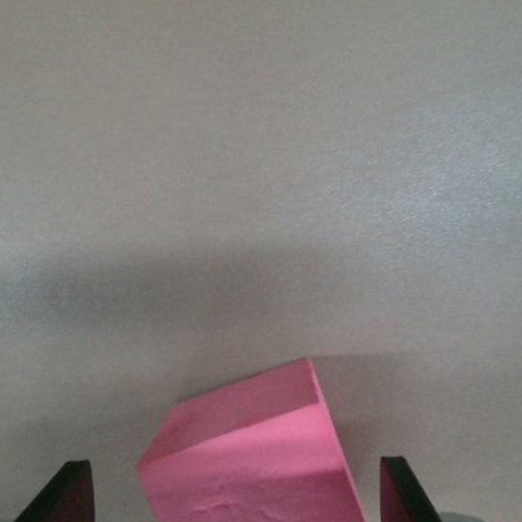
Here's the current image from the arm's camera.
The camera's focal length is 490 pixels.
**Question:** how far r the fingers from the pink block
Answer in mm.
**Answer:** 23

